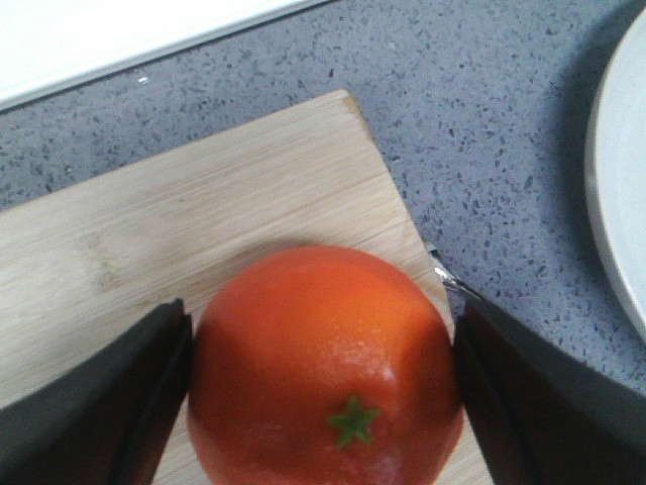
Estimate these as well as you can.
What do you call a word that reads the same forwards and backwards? It is called a palindrome.
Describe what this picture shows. A gripper's two dark fingers are on either side of a red tomato above a wooden board, on a speckled grey surface with part of a pale round dish at the right.
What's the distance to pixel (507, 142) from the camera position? approx. 20.4 cm
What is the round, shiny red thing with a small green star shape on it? It looks like a tomato.
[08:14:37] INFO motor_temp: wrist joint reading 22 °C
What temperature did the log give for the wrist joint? 22 °C
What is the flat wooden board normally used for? Cutting food on
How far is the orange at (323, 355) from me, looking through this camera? approx. 9.7 cm
